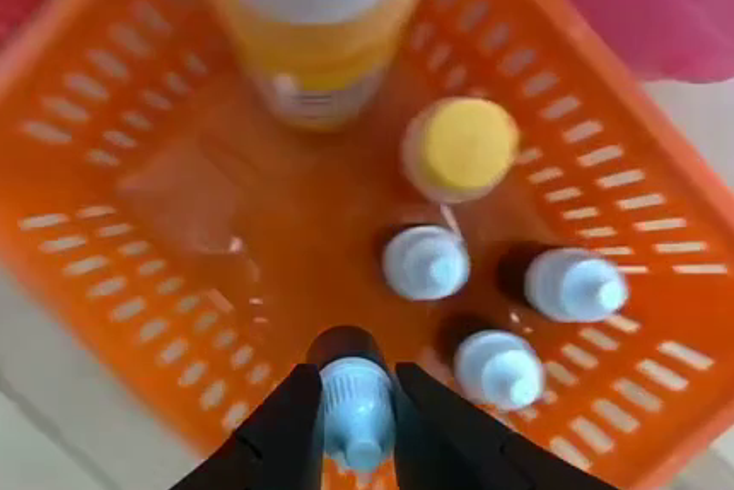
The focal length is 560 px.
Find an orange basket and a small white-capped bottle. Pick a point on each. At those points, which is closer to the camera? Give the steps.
Orange basket: at (190, 222), depth: about 16.4 cm
Small white-capped bottle: at (577, 291), depth: about 12.2 cm
Depths: 12.2 < 16.4
Closer: small white-capped bottle
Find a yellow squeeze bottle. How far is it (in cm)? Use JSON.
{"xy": [314, 40], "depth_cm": 8.0}
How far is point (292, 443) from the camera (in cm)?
7.2
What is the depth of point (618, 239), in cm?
14.2
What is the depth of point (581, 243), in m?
0.157
